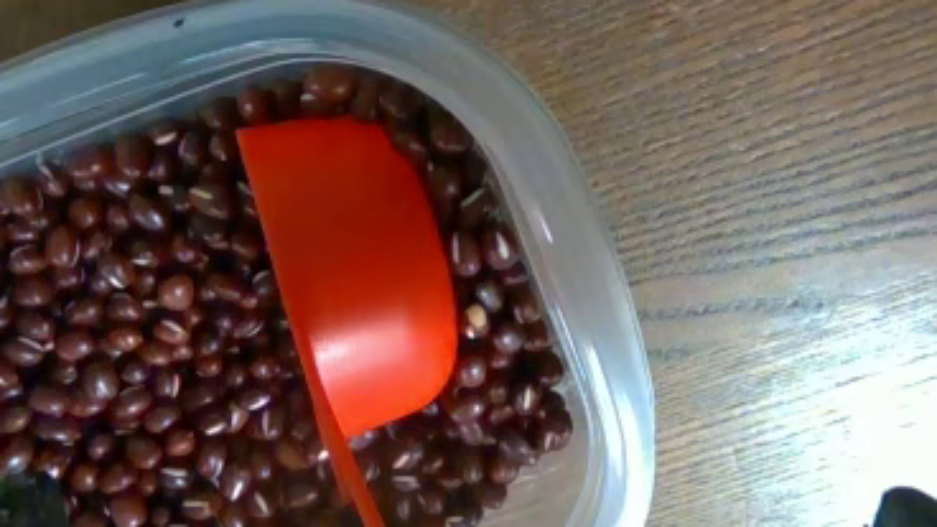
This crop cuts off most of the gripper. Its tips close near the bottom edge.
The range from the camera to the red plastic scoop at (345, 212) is six inches.
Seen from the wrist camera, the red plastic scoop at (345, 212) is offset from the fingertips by one inch left.
